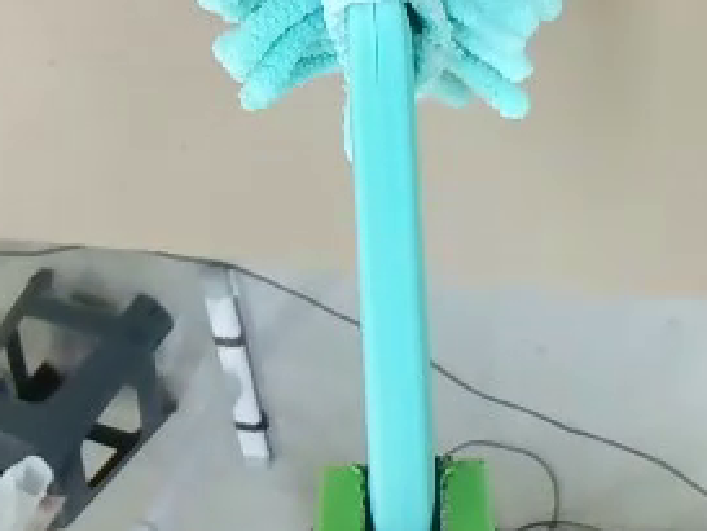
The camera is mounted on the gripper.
(1) Depth to the spot at <268, 511>, please. Use centimeters.
Solution: 211cm
(2) which one closer to camera, the spot at <47, 19> or the spot at <547, 389>?
Solution: the spot at <47, 19>
(3) Are the camera and the spot at <656, 327> separated by more than 280cm?
Solution: no
